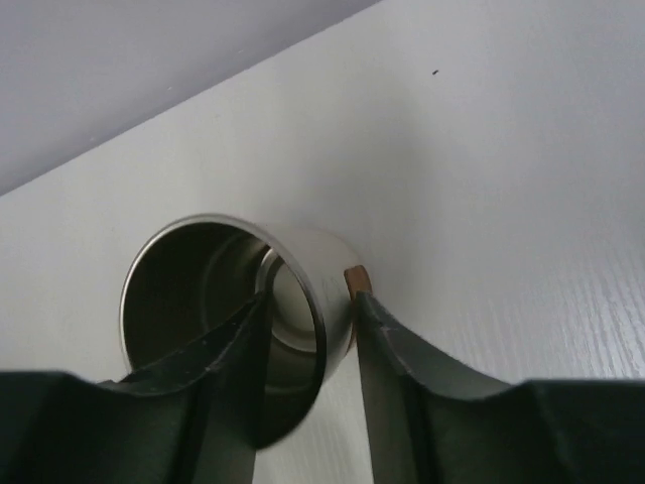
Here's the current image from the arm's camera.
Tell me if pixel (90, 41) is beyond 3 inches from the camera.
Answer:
yes
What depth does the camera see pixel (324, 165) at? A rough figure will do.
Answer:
roughly 20 centimetres
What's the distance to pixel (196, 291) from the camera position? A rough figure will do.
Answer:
roughly 16 centimetres
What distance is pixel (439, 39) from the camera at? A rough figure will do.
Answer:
roughly 18 centimetres
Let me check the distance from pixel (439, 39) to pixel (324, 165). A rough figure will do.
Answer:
roughly 8 centimetres
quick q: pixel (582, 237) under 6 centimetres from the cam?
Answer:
no
